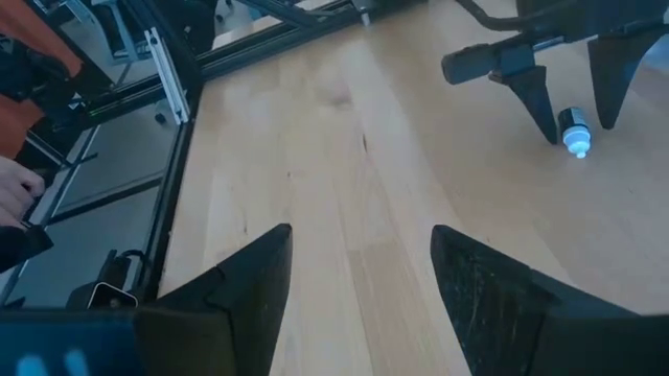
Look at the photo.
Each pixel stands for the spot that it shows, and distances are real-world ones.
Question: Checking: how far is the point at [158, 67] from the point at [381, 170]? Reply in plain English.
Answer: Straight-line distance, the point at [158, 67] to the point at [381, 170]: 40.8 cm.

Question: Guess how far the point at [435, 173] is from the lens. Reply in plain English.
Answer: From where the picture was taken, the point at [435, 173] is about 30.5 cm away.

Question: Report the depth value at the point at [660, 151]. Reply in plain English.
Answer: Measured from the camera, the point at [660, 151] is 25.4 cm away.

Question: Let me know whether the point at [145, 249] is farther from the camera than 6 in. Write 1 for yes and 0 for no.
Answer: 1

